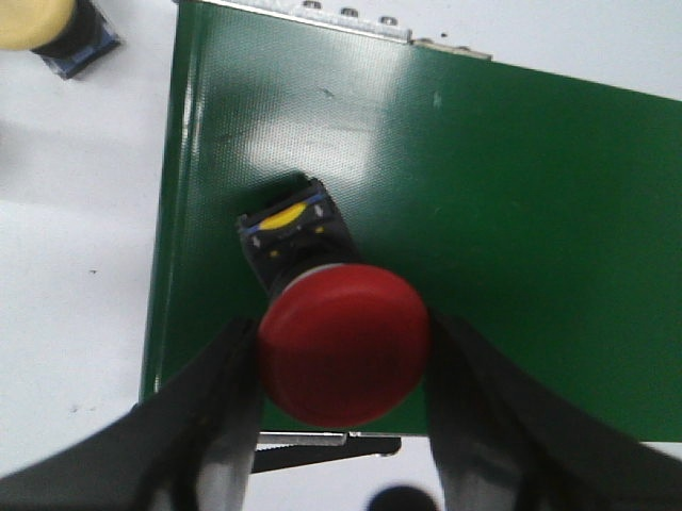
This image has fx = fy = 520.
<question>Looking at the picture, what's the actual width of the red button? Give it in centimeters. Round it.</question>
<answer>Somewhere near 4 centimetres.</answer>
<question>distance from camera to the red button? Give it in centimeters. Round it.</question>
<answer>Approximately 11 centimetres.</answer>
